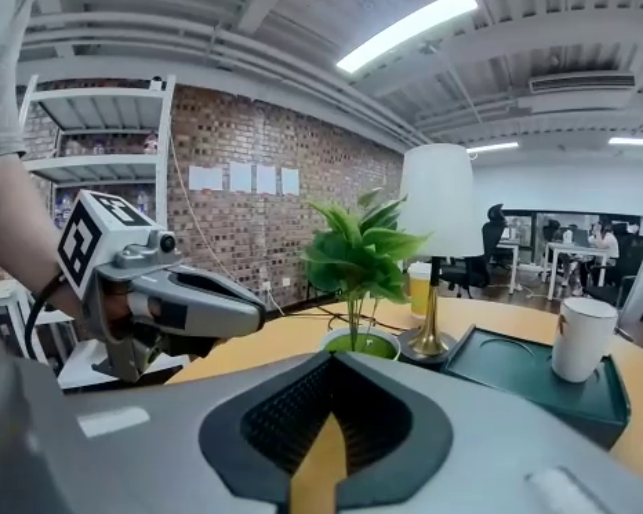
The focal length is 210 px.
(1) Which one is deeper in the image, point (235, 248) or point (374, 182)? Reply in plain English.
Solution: Point (374, 182) lies farther out.
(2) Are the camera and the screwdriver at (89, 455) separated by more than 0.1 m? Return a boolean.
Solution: This image doesn't seem to have a screwdriver in it.
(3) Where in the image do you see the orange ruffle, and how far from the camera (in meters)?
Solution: I'd need a view that shows the orange ruffle, and this one doesn't.
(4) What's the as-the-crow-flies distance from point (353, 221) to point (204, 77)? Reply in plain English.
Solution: Looks like 2.47 m.
